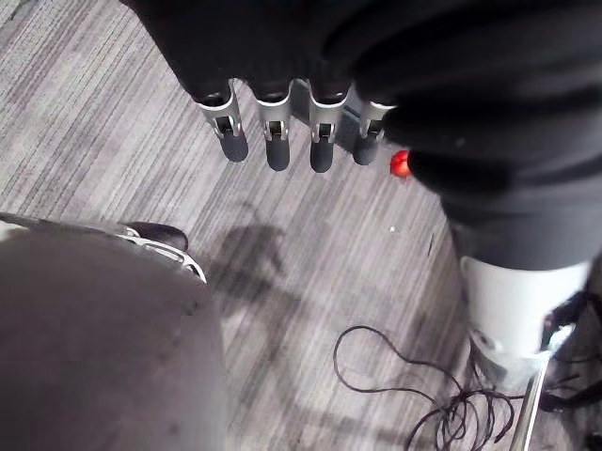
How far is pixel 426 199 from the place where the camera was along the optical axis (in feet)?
2.43

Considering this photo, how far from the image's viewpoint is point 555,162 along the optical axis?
0.180 feet

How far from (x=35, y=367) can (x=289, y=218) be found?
53.4cm

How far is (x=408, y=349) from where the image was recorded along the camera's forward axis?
729 mm

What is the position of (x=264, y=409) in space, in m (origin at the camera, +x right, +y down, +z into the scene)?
(-0.097, 0.382, 0.620)

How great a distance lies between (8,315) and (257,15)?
147mm

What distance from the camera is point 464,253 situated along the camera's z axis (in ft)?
0.28

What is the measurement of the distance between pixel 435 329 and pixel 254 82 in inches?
31.86

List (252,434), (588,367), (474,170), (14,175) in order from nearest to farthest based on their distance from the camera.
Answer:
(474,170) → (14,175) → (252,434) → (588,367)

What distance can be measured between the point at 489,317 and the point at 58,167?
2.168 feet

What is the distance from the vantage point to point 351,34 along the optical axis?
5.7 centimetres

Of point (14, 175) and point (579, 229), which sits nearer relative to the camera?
point (579, 229)

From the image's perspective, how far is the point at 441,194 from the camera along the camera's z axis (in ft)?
0.25

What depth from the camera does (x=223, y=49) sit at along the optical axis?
74 millimetres

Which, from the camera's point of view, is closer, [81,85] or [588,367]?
[81,85]

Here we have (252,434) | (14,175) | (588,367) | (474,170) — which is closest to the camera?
(474,170)

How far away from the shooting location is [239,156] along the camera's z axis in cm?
16.2

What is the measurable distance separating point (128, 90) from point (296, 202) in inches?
14.98

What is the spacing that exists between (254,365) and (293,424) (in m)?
0.17

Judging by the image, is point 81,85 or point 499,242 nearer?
point 499,242

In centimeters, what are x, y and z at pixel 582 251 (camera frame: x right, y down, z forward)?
(6.8, 0.4, 7.0)

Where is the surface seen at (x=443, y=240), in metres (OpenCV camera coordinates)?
(0.357, 0.016, 0.756)

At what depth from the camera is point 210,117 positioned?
12.6 centimetres
